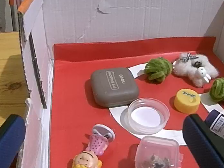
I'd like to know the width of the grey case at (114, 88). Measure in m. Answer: 0.048 m
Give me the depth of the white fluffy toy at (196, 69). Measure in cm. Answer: The white fluffy toy at (196, 69) sits about 23.7 cm away.
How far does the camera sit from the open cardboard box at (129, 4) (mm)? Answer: 250 mm.
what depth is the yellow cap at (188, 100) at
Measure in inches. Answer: 7.7 in.
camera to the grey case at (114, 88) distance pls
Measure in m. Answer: Depth: 0.203 m.
